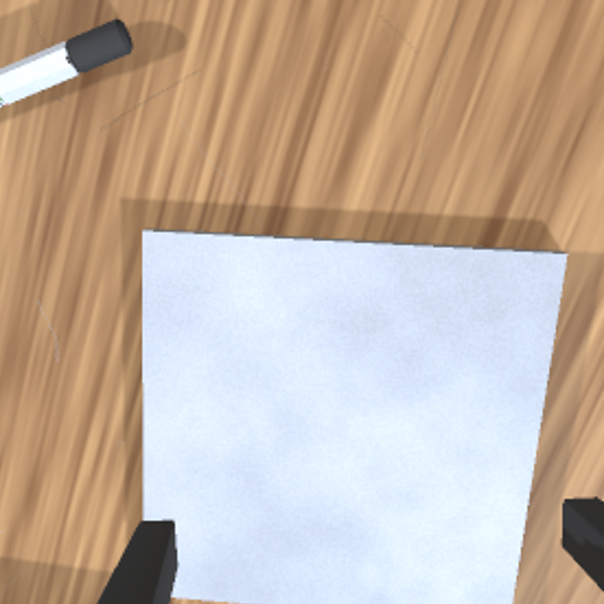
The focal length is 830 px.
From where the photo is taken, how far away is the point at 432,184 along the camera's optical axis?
215mm

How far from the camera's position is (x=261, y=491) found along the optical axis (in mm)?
228

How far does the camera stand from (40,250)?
0.733ft

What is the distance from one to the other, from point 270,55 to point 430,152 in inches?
1.81

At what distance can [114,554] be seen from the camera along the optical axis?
240 mm

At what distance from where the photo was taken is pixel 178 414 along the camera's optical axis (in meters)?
0.225

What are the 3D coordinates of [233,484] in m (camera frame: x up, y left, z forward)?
(-0.051, 0.019, 0.228)

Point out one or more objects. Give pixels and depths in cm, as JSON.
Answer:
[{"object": "tile", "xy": [344, 419], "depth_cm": 22.3}]

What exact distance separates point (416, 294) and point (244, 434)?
60 mm

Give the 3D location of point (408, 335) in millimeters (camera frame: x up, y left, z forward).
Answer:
(-9, -28, 217)

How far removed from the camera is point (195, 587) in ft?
0.771

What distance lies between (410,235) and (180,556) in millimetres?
112

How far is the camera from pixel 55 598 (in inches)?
9.62

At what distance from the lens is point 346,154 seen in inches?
8.46
